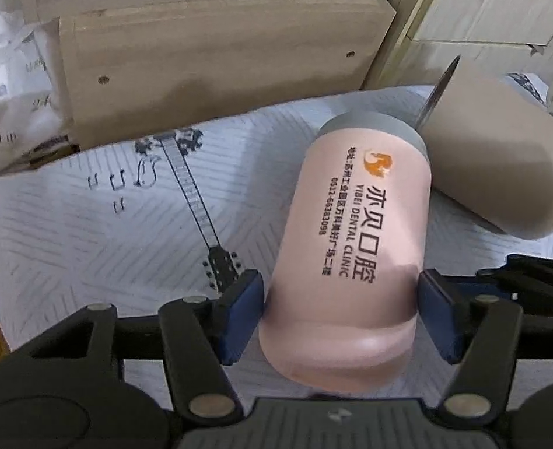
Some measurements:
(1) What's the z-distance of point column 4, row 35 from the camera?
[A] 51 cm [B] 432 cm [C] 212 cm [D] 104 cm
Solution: A
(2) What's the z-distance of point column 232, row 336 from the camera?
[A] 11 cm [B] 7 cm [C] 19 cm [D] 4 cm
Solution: A
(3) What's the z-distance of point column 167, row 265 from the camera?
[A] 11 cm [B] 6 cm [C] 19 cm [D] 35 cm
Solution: C
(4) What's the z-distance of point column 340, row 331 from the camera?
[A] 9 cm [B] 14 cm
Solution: B
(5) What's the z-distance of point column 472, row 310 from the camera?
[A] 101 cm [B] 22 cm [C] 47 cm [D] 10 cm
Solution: D
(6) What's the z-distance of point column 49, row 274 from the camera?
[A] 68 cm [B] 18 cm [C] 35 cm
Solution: B
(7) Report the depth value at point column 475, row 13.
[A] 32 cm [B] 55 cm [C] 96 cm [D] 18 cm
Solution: B
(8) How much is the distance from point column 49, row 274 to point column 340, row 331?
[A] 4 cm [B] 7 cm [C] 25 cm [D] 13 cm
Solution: D
